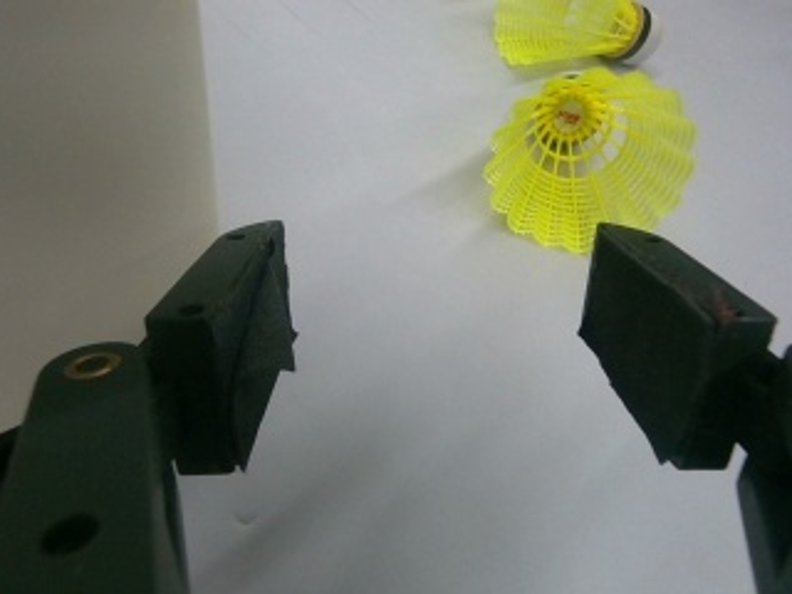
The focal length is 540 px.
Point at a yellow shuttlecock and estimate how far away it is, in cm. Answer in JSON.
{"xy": [590, 167], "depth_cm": 20.7}
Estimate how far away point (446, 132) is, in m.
0.220
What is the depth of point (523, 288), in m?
0.179
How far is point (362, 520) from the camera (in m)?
0.127
